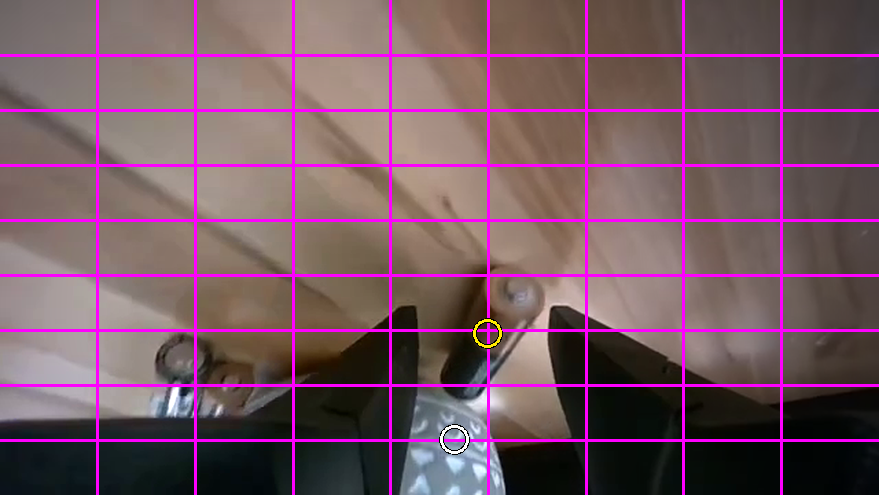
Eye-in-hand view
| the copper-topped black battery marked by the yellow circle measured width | 1.4 centimetres |
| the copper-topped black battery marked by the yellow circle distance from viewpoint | 10.6 centimetres |
